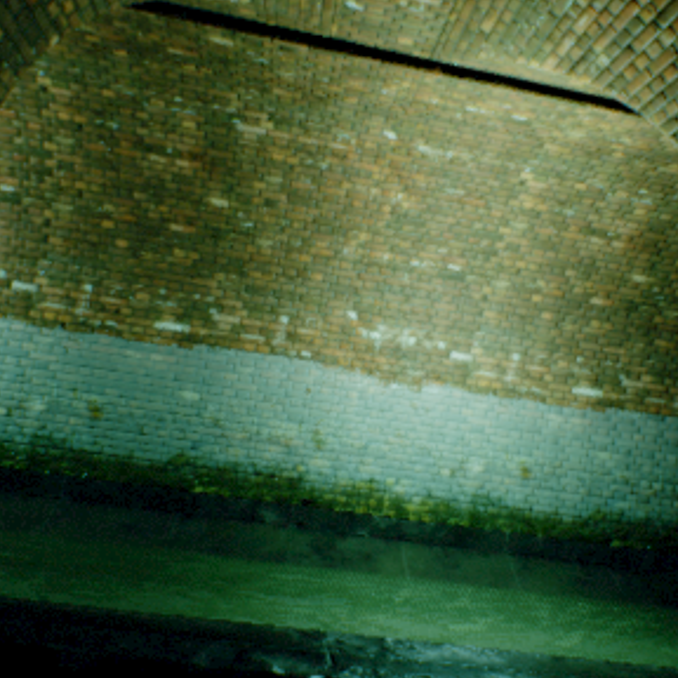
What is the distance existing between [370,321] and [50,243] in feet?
12.0

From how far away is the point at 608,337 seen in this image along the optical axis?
357 inches

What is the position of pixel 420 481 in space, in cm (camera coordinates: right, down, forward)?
(97, 168, 878)

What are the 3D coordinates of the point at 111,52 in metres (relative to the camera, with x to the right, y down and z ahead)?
(-2.12, -2.69, 7.27)

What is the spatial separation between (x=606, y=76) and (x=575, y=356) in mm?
4448

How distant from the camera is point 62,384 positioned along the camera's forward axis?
8500mm

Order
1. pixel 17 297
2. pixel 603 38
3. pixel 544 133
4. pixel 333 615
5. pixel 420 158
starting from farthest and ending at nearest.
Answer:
pixel 17 297 → pixel 420 158 → pixel 544 133 → pixel 333 615 → pixel 603 38

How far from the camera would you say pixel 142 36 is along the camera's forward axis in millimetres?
6694

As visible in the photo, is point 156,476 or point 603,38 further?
point 156,476

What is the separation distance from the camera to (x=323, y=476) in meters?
8.68

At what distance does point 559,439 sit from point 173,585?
4.77 metres

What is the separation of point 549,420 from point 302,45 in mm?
5184

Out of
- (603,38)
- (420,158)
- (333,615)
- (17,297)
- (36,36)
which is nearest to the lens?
(36,36)

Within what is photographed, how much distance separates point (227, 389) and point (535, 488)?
3.84m

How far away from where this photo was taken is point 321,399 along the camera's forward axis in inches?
345

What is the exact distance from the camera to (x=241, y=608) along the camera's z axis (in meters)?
6.45

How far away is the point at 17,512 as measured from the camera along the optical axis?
7.89 metres

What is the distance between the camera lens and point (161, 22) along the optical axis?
640 centimetres

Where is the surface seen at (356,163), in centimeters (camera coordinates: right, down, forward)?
(20, -188, 812)

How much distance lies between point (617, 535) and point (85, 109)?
7690 millimetres

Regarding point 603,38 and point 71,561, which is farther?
point 71,561

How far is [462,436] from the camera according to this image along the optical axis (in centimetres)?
888

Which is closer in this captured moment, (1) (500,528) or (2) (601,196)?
(2) (601,196)
